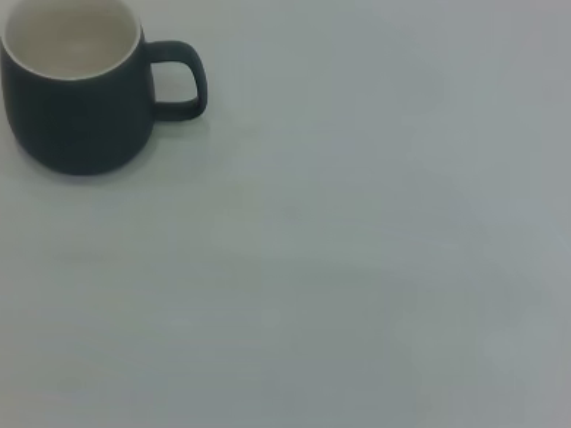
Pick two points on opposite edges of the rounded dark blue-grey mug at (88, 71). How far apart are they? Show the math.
Real size ≈ 10.3 cm
Edges: (9, 123), (144, 35)
Size in pixels = √((144 - 9)² + (123 - 35)²) = 161 px
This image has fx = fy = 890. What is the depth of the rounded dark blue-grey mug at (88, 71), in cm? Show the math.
Depth = focal length · real size / size in pixels = 890 · 10.3 / 161 = 56.9 cm
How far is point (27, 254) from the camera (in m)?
0.543
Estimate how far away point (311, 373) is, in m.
0.514
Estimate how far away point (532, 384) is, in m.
0.520
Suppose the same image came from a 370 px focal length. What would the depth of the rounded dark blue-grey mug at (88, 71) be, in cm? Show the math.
Depth = focal length · real size / size in pixels = 370 · 10.3 / 161 = 23.7 cm
